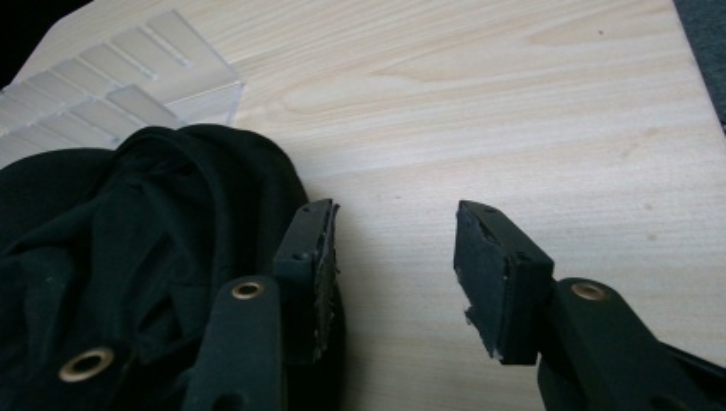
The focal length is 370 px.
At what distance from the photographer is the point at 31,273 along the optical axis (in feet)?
0.63

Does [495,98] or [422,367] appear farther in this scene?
[495,98]

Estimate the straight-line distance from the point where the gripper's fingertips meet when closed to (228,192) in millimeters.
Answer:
64

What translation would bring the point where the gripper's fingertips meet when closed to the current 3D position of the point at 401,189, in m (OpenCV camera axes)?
(0.010, -0.014, 0.072)

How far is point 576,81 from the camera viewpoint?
0.17 m

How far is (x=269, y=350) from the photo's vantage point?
0.180ft

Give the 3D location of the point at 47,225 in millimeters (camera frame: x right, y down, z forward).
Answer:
(-173, 11, 203)

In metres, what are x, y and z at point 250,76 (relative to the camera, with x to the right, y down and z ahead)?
(-0.087, -0.100, 0.288)

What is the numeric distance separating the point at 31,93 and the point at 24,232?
0.12 meters

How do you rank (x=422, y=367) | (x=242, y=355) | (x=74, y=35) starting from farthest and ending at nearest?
(x=74, y=35) → (x=422, y=367) → (x=242, y=355)

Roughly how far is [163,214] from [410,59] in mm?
159

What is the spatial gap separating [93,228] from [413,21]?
0.714ft

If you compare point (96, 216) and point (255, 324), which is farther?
point (96, 216)

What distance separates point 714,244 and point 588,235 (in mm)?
36

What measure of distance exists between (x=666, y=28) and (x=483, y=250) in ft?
0.52

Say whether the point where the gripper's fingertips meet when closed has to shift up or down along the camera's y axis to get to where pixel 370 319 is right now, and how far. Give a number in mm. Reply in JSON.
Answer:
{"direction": "down", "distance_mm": 43}

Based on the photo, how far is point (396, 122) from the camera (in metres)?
0.20

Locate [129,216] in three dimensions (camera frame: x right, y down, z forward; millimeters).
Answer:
(-111, 6, 176)

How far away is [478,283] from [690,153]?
115mm

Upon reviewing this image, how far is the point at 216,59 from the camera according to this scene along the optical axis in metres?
0.27

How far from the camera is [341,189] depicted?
0.20 meters

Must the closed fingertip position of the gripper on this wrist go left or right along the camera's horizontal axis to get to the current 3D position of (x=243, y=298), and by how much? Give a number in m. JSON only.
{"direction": "left", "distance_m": 0.030}

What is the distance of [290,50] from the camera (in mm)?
281

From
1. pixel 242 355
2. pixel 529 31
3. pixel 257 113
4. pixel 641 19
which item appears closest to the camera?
pixel 242 355

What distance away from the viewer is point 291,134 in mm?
237

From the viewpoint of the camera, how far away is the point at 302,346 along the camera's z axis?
2.99 inches

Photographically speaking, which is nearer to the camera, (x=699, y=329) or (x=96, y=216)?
(x=699, y=329)
